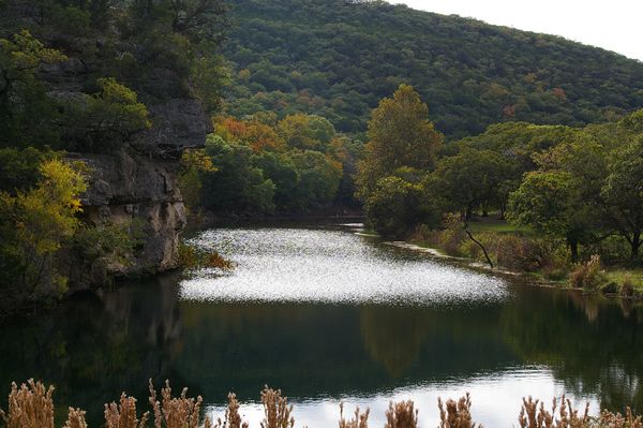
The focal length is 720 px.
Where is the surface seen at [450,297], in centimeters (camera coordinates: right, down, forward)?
(698, 452, 3884)

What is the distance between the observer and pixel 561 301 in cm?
3856

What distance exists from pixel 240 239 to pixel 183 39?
81.7 feet

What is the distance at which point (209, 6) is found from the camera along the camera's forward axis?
54.3 metres

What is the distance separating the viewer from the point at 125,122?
127 ft

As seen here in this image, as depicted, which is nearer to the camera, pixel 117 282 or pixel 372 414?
pixel 372 414

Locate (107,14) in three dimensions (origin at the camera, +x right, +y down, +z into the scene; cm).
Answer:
(-1408, -1312, 4734)

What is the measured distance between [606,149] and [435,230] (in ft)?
59.7

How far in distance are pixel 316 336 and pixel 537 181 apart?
25765 millimetres

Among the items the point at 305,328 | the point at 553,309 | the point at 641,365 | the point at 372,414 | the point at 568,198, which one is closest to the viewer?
the point at 372,414

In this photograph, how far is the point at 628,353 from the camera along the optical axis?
2795cm

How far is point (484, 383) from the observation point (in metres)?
23.5

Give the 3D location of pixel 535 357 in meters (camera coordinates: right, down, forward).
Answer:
(8.21, 5.52, 27.62)

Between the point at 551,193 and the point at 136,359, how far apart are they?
31.9m

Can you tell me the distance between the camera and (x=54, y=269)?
32.7 metres

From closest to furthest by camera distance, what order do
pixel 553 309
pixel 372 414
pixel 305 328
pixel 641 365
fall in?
pixel 372 414 → pixel 641 365 → pixel 305 328 → pixel 553 309

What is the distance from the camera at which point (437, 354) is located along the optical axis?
27719 mm

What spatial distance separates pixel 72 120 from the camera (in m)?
37.2

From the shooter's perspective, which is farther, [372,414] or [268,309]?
[268,309]

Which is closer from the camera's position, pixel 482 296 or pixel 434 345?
pixel 434 345

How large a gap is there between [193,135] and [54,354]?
74.1ft

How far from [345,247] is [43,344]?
3801 centimetres

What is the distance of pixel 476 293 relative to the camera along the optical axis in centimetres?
4031
